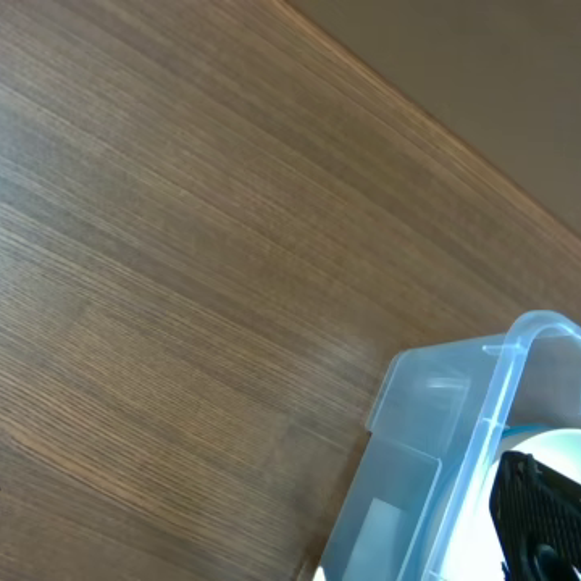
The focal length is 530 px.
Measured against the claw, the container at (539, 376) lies right.
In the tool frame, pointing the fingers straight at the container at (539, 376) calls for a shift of 19.0 cm to the right and 12.5 cm down.
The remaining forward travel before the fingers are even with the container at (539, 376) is 20.7 cm.
